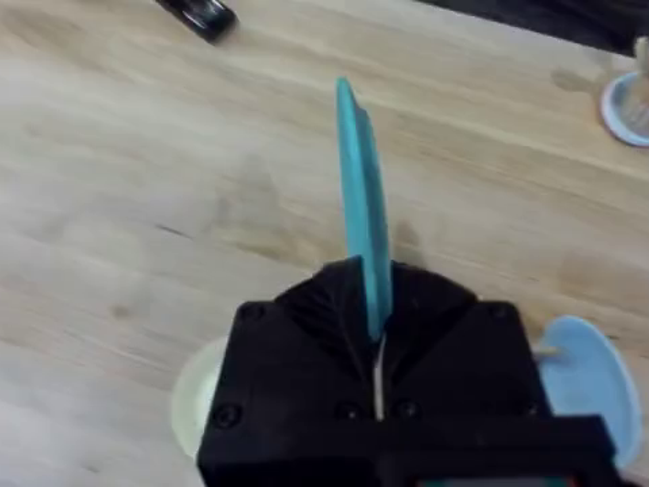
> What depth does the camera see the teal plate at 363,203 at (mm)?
The teal plate at 363,203 has a depth from the camera of 162 mm.
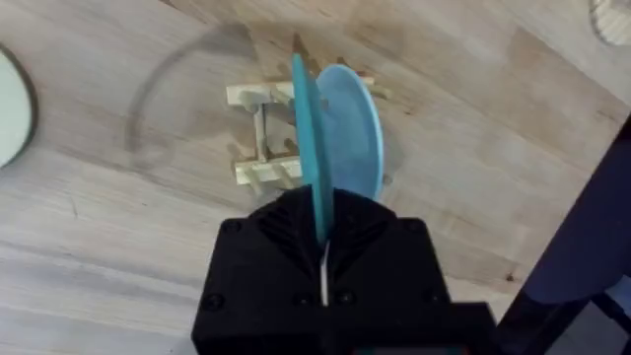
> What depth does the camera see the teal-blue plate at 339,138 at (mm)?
The teal-blue plate at 339,138 has a depth from the camera of 258 mm.
